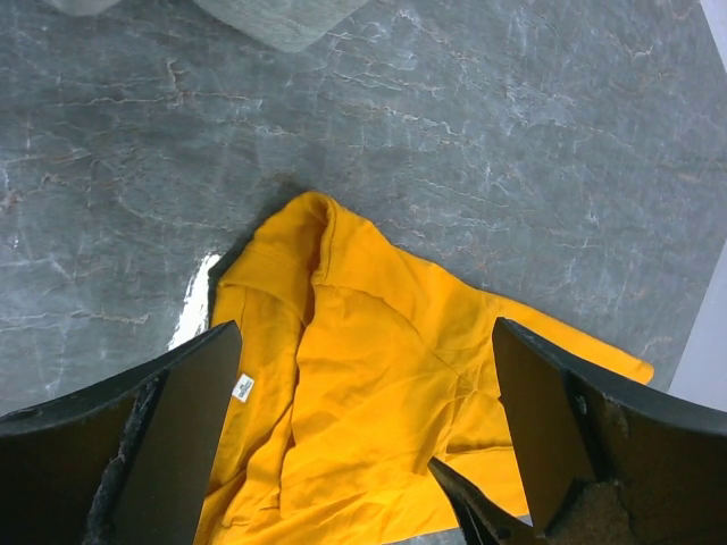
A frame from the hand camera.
| the surface at [366, 418] distance to camera | 336 mm. |
| the surface at [240, 70] camera distance | 237 mm. |
| proximity winner the surface at [395, 241] vs the surface at [64, 494] | The surface at [64, 494]. |
| the surface at [35, 295] observed depth | 206 mm. |
| farther target (the surface at [506, 299], the surface at [566, 429]) | The surface at [506, 299]. |
| dist the surface at [395, 241] to the surface at [240, 70] | 153 mm. |
| the surface at [64, 494] to the surface at [366, 418] straight line | 285 mm. |
